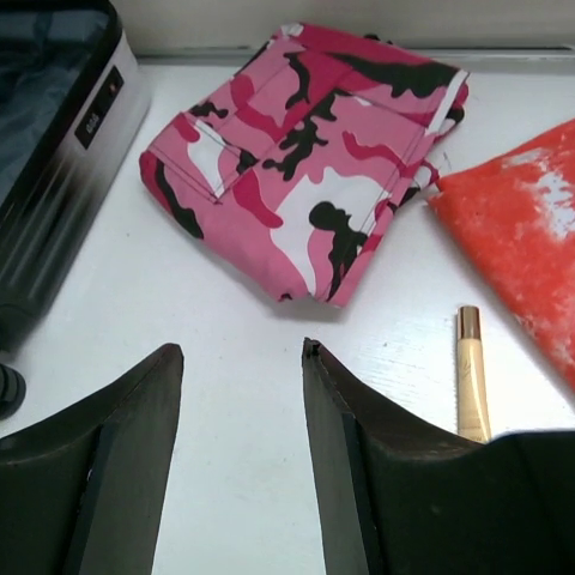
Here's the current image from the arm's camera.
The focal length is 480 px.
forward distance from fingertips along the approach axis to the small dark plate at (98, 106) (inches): 15
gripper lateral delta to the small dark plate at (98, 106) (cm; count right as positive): -16
